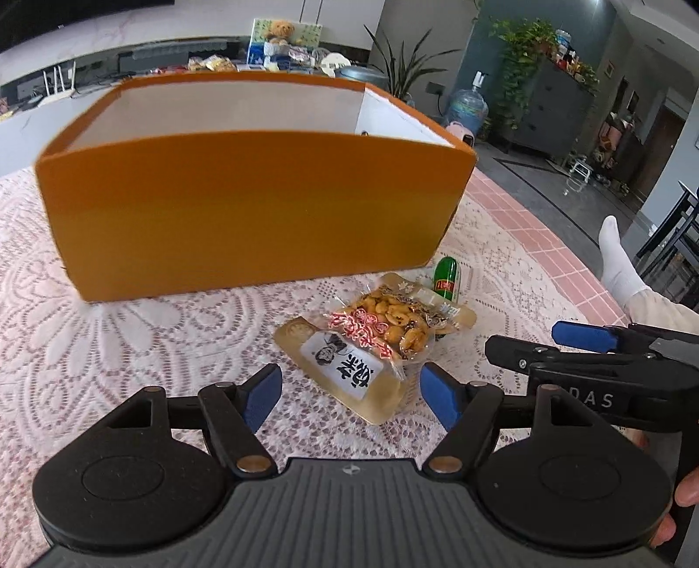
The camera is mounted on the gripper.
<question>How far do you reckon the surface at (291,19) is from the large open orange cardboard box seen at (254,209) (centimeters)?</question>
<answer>184.4</answer>
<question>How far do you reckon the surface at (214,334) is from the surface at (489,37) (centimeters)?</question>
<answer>271.8</answer>
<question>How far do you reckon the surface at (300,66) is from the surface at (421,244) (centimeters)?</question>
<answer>168.2</answer>
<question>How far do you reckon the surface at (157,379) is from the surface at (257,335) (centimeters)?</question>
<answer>7.2</answer>
